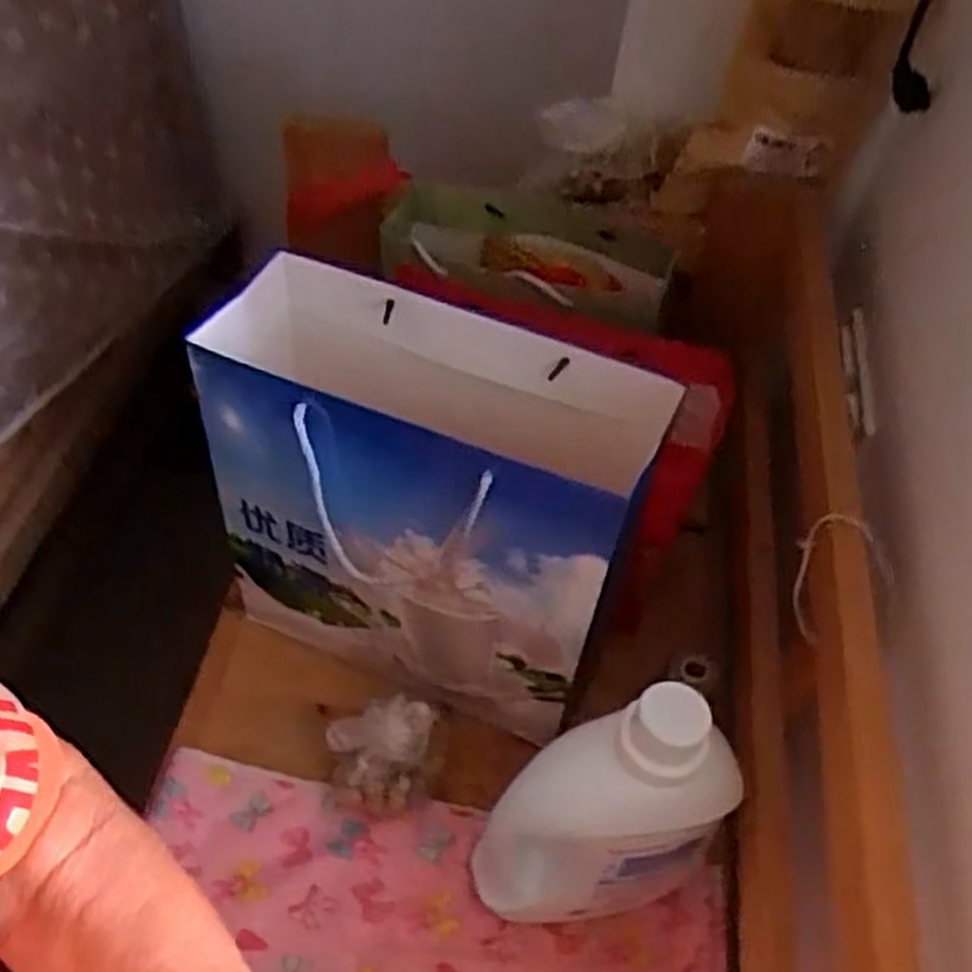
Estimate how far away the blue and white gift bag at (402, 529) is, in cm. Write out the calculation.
Endpoints: (185, 347), (631, 511)
Real size: about 39.3 cm
Size in the image = sqrt((631 - 185)^2 + (511 - 347)^2) = 475 px
Focal length: about 930 px
Distance from the camera = focal length * real size / size in the image = 930 * 39.3 / 475 = 76.9 cm
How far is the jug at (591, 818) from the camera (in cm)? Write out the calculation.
Endpoints: (474, 891), (733, 750)
Real size: about 21.2 cm
Size in the image = sqrt((733 - 474)^2 + (891 - 750)^2) = 295 px
Distance from the camera = focal length * real size / size in the image = 930 * 21.2 / 295 = 66.8 cm
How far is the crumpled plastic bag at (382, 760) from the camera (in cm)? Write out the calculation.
Endpoints: (396, 695), (396, 812)
Real size: about 9.7 cm
Size in the image = 812 - 695 = 117 px
Distance from the camera = focal length * real size / size in the image = 930 * 9.7 / 117 = 77.1 cm
